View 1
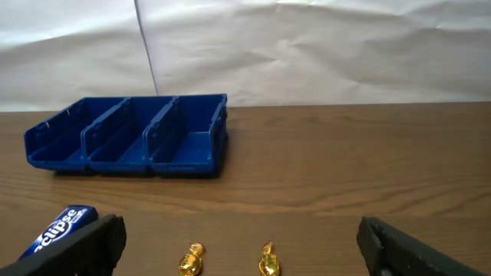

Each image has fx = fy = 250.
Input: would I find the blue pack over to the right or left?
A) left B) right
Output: A) left
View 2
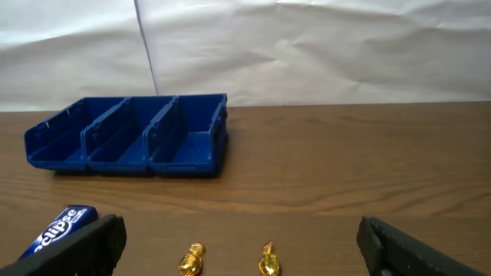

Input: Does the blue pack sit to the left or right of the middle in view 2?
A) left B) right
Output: A) left
